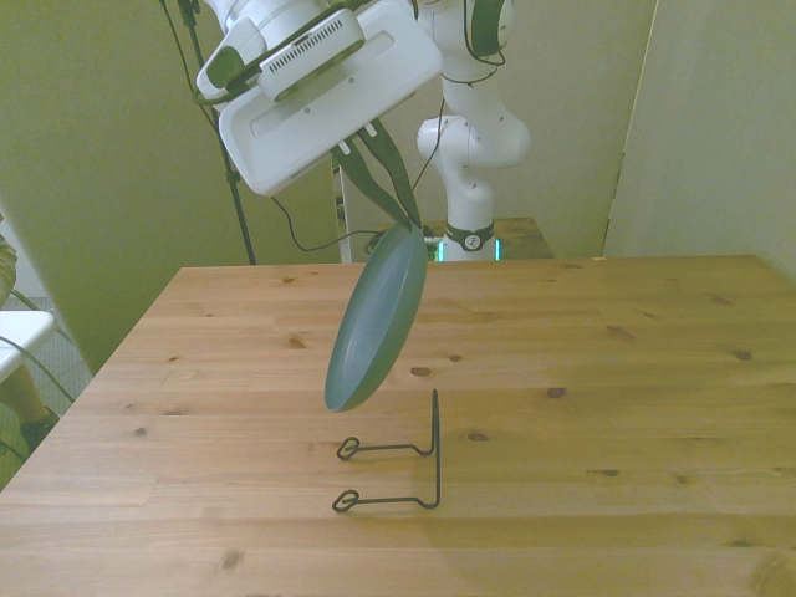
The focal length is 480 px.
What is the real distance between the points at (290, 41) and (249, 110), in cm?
6.3
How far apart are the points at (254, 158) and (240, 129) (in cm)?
2.5
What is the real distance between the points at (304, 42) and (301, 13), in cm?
2.1
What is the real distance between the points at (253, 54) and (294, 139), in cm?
7.0
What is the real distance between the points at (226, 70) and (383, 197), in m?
0.159
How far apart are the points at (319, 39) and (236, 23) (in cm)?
6.3
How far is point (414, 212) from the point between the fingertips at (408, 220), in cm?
1.4
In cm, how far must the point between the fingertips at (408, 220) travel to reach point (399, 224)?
1.5
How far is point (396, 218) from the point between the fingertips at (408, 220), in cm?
1.6
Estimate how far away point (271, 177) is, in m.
0.413
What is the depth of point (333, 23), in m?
0.404
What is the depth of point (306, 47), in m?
0.392
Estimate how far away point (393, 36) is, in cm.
40.4
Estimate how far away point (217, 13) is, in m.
0.392
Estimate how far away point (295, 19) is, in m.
0.373
